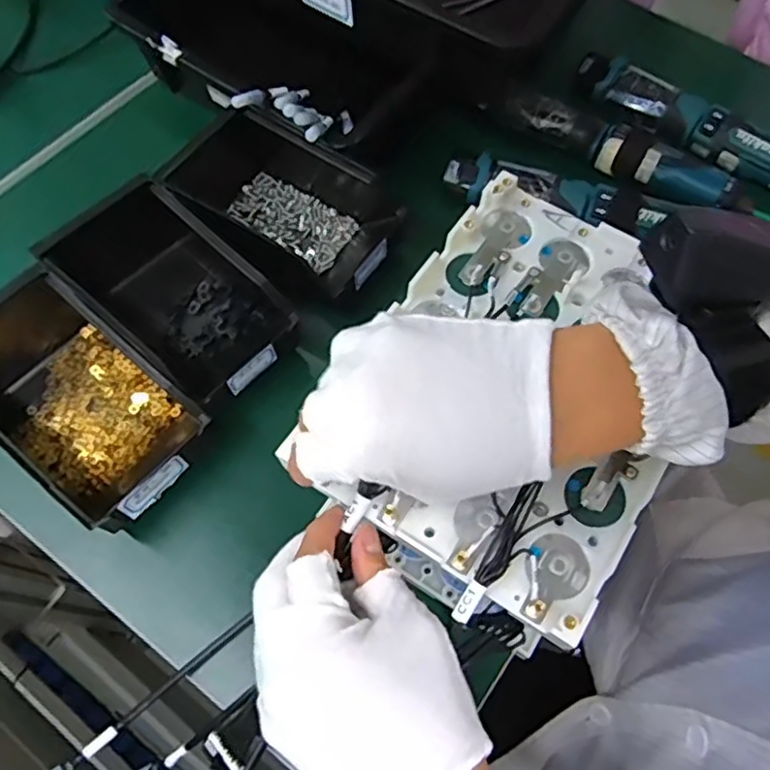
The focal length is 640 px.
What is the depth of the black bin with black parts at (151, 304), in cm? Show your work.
Edges: (101, 209), (267, 366)
Actual size: about 18.0 cm
Size in pixels = sqrt((267 - 101)^2 + (366 - 209)^2) = 228 px
Distance from the camera = focal length * actual size / size in pixels = 640 * 18.0 / 228 = 50.5 cm
